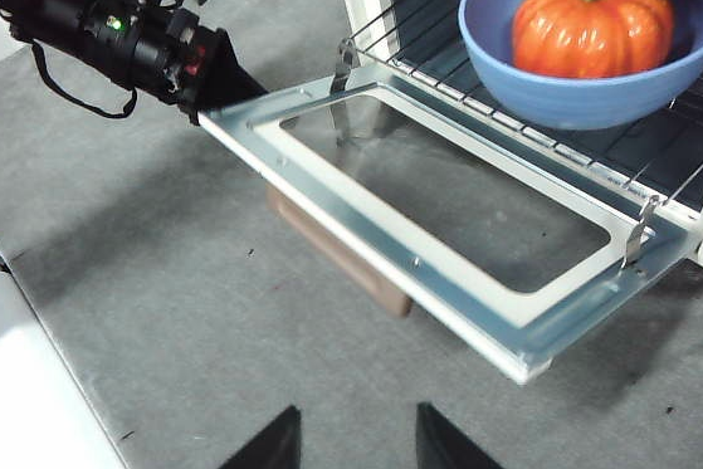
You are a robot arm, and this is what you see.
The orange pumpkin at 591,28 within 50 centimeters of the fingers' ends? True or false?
True.
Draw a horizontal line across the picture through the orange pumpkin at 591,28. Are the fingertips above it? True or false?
False.
